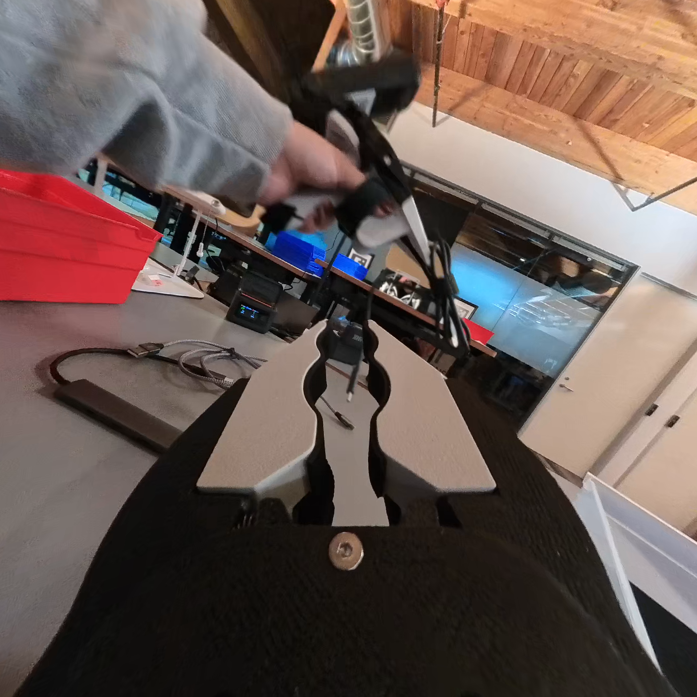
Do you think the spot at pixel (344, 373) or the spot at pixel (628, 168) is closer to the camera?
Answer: the spot at pixel (344, 373)
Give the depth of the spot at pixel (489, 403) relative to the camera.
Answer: around 387 cm
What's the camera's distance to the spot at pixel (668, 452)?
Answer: around 339 cm
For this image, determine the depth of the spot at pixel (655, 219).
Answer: around 315 cm
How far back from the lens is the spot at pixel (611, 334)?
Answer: around 340 cm
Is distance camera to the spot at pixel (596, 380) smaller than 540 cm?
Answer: yes
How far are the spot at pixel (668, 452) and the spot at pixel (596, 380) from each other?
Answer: around 111 cm
